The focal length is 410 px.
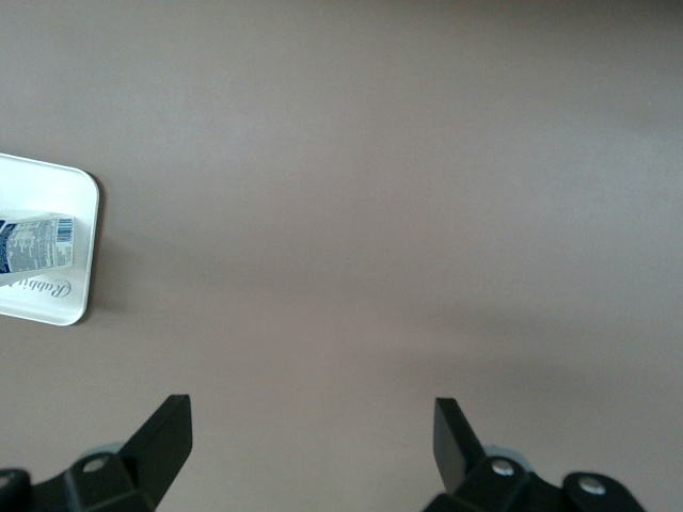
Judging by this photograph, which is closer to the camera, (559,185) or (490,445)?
(559,185)

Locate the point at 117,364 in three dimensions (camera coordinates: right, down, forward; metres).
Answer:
(-0.326, 0.154, 0.591)

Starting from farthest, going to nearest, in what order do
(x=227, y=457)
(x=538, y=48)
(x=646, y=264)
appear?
(x=227, y=457), (x=646, y=264), (x=538, y=48)

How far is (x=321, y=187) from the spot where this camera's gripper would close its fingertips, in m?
0.416

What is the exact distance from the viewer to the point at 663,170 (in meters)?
0.538

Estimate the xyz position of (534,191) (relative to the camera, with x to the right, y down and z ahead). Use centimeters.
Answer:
(25.2, -8.8, 54.5)

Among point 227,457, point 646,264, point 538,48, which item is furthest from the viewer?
point 227,457

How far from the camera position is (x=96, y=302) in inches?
22.80

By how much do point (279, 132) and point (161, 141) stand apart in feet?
0.517

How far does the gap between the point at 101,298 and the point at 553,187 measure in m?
0.637

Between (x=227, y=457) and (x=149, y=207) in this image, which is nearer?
(x=149, y=207)

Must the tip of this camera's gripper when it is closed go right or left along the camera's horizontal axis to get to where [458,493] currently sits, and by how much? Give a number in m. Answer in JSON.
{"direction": "right", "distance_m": 0.037}

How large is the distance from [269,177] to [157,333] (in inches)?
10.75

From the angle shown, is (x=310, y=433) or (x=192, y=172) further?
(x=310, y=433)

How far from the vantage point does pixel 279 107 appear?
53.7 centimetres

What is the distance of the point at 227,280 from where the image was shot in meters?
0.571

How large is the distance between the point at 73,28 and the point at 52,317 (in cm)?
38.9

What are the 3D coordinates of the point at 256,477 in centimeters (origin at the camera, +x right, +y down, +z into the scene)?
(-13.1, 32.8, 61.2)

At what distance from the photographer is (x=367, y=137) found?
1.771ft

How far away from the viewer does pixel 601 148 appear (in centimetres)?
53.6

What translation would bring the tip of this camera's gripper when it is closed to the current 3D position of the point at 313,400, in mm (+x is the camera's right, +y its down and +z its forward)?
(-34, 146, 429)

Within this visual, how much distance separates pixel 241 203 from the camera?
21.87 inches

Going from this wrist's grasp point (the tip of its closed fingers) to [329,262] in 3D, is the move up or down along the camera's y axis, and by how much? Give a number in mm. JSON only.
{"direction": "up", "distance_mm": 53}

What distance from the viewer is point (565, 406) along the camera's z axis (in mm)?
586

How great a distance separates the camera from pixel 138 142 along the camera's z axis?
21.53 inches

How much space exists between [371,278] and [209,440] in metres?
0.339

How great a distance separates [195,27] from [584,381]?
2.336 ft
